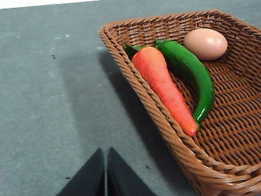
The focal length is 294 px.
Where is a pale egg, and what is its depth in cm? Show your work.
Position in the image: (205, 44)
Edges: (192, 30), (221, 55)
Span in pixels = sqrt((221 - 192)^2 + (55 - 30)^2) = 38 px
True span ≈ 5.3 cm
Depth = focal length * true span / span in pixels = 294 * 5.3 / 38 = 41.0 cm
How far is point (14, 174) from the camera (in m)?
0.276
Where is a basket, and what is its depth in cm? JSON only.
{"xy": [257, 176], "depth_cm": 18.5}
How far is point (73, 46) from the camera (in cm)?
51.0
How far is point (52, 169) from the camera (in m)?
0.279
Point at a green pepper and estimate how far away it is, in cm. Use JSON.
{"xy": [193, 74], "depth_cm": 34.6}
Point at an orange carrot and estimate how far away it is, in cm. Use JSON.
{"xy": [163, 86], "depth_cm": 31.6}
